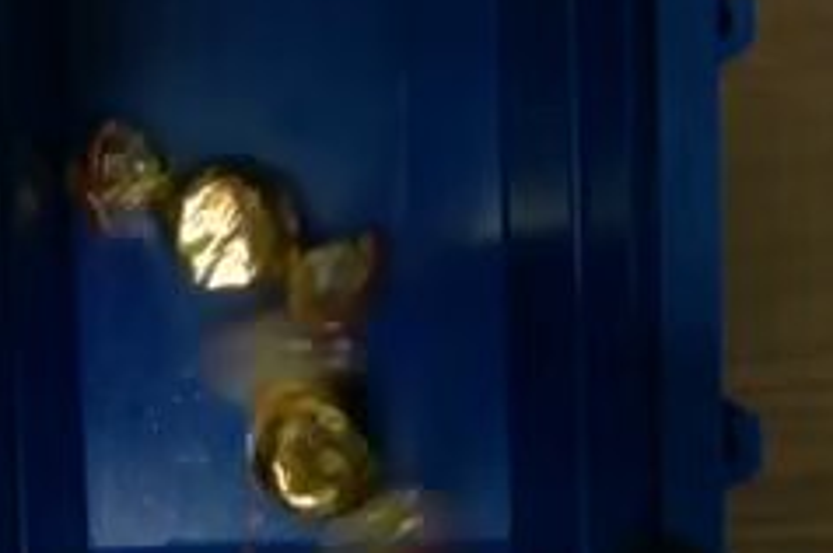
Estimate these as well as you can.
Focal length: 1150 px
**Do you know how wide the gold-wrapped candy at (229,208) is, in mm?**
Around 22 mm.

